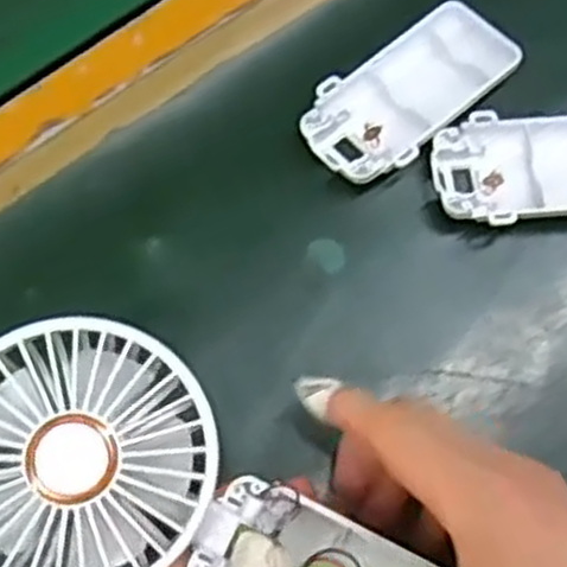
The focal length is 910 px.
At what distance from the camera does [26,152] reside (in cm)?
39.3

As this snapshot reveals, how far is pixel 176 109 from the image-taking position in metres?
0.395

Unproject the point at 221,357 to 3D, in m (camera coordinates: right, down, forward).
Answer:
(-0.025, 0.030, 0.370)

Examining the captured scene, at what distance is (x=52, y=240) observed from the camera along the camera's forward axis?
14.89 inches

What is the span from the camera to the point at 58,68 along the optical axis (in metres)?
0.405

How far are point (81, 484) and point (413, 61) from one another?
0.229 m

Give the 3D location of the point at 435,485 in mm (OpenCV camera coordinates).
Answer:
(47, 61, 273)

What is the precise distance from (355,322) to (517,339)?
0.067 m

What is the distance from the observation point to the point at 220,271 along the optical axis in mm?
380

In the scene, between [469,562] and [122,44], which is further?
[122,44]

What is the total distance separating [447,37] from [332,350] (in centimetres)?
14.7

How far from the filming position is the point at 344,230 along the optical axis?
15.10 inches

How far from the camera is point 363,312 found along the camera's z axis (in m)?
0.373

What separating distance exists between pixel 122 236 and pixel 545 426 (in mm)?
189

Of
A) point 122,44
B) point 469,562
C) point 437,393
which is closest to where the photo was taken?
point 469,562

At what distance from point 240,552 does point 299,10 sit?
24.0cm

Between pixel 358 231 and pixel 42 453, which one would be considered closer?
pixel 42 453

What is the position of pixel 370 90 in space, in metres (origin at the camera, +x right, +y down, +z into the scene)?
(0.038, -0.083, 0.392)

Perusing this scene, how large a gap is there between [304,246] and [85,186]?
0.307 ft

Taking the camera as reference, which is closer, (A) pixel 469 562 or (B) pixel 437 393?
(A) pixel 469 562

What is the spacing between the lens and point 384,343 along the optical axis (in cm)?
36.8

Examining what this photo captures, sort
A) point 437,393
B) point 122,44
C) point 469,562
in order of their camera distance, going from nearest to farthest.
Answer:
point 469,562, point 437,393, point 122,44

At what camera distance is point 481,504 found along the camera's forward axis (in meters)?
0.267
